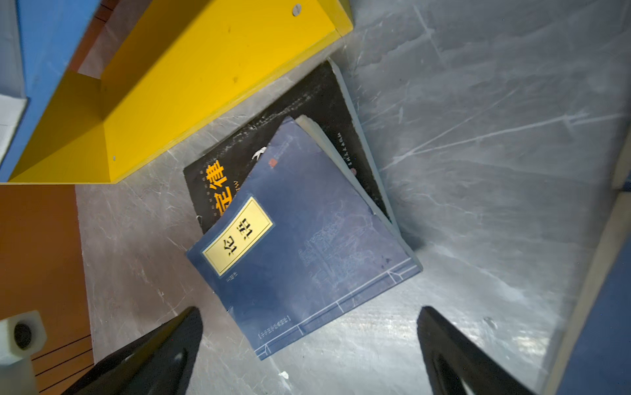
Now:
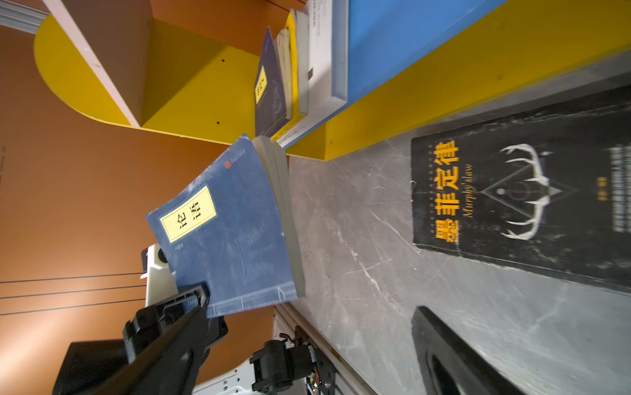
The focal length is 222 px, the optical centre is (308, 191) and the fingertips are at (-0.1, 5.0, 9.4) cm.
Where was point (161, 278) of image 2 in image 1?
out of view
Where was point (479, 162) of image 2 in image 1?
[242, 175]
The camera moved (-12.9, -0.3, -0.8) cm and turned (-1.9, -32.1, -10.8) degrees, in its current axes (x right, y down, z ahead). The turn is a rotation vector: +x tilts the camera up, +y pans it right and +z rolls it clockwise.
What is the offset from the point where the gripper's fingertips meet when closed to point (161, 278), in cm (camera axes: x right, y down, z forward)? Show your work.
Match in image 1: out of view, so can't triangulate
Depth ≈ 27.9 cm
Right of the camera ≈ -18.5 cm
Down from the camera ≈ 10.3 cm
From the fingertips = (right, down, depth) − fingertips = (-18.5, 10.3, 27.9) − (-0.1, 5.0, 9.4) = (-18.4, 5.3, 18.5) cm
Would closing now pinch that exact spot? no
